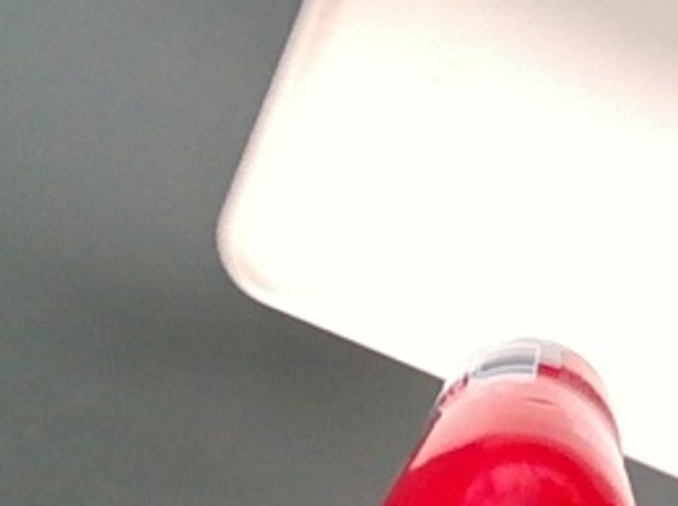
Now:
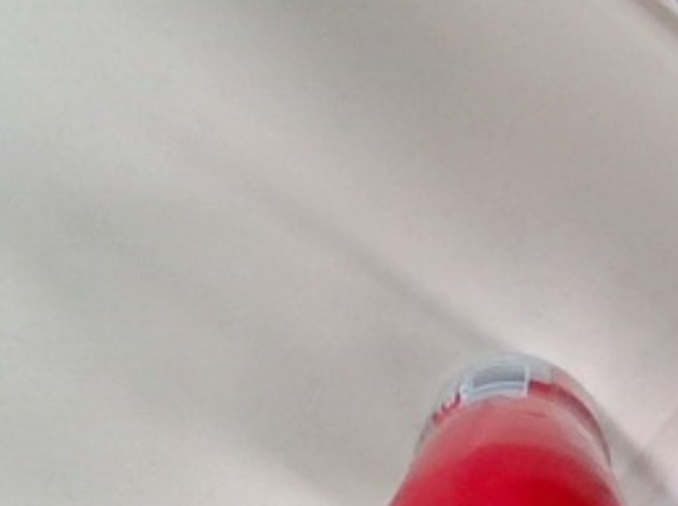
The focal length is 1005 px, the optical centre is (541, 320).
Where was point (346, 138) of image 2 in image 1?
out of view
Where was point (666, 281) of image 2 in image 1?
out of view
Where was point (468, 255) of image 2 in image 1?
out of view
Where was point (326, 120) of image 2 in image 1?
out of view
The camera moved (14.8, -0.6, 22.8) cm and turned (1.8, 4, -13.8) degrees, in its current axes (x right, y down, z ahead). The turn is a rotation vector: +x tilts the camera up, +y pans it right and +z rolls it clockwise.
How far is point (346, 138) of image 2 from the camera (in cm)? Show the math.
In image 1: out of view, so can't triangulate
Estimated depth ≈ 27.4 cm
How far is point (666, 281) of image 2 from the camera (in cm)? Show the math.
In image 1: out of view, so can't triangulate
Estimated depth ≈ 28.2 cm
